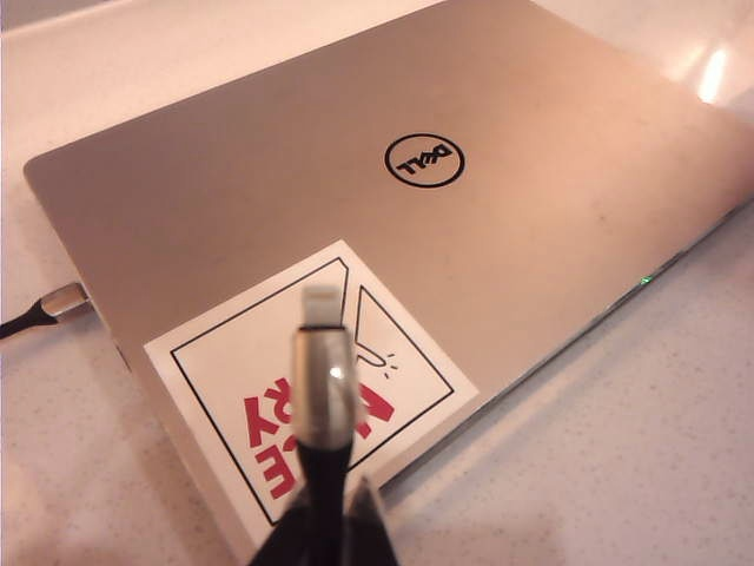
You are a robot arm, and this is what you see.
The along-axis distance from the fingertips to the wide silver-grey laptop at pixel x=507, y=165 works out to 7.9 inches.
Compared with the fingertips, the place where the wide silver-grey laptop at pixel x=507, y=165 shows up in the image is higher.
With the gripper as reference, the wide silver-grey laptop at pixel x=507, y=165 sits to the right.
